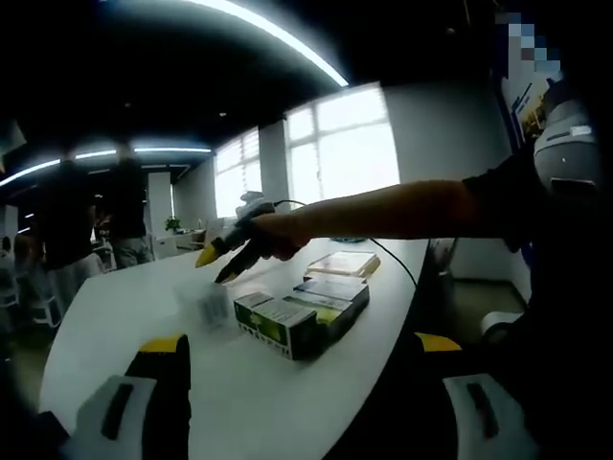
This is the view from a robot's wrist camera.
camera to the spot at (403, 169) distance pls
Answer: 2202 mm
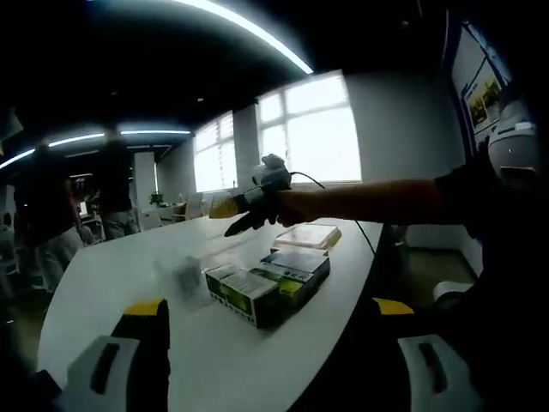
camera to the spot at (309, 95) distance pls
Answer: 2444 mm
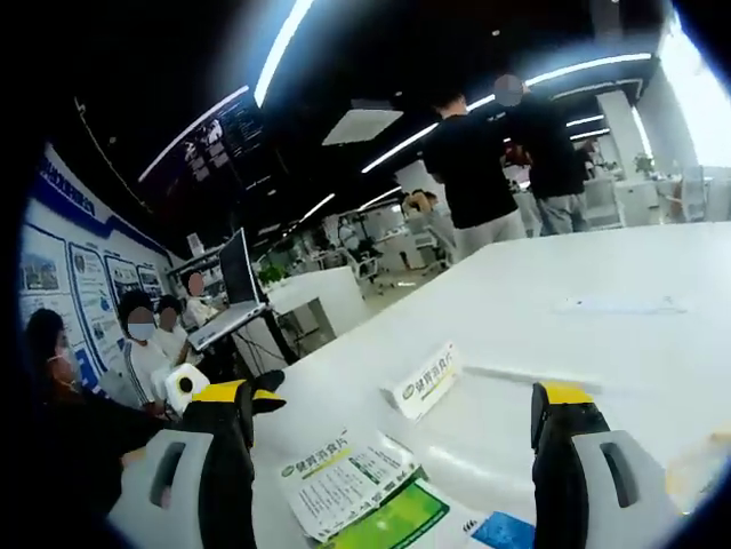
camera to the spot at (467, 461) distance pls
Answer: 183 mm
